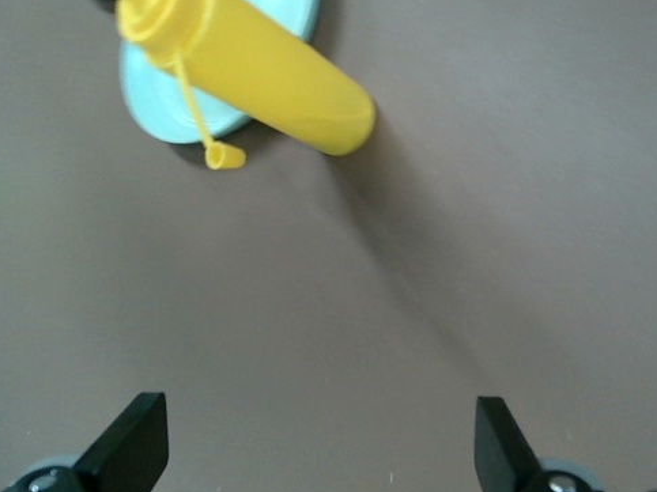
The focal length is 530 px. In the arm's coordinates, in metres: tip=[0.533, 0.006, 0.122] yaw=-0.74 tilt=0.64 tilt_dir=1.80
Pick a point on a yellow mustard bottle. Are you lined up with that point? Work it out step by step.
Yellow mustard bottle: at (199, 31)
Going straight down, the gripper lands at: (464, 379)
Error right in the image ≈ -0.046 m
Error up in the image ≈ 0.138 m
Image right, in the arm's axes = (cos(yaw), sin(yaw)) = (cos(-0.74), sin(-0.74)) = (0.738, -0.674)
Image up, in the arm's axes = (-sin(yaw), cos(yaw)) = (0.674, 0.738)
Move = error right · image right + error up · image up = -0.046 · (0.738, -0.674) + 0.138 · (0.674, 0.738) = (0.059, 0.133) m
Goal = tip + move = (0.533, 0.006) + (0.059, 0.133) = (0.592, 0.139) m
Distance to move = √(0.059² + 0.133²) = 0.145 m
Lined up (within 0.02 m)? 0.145 ≥ 0.02, so no
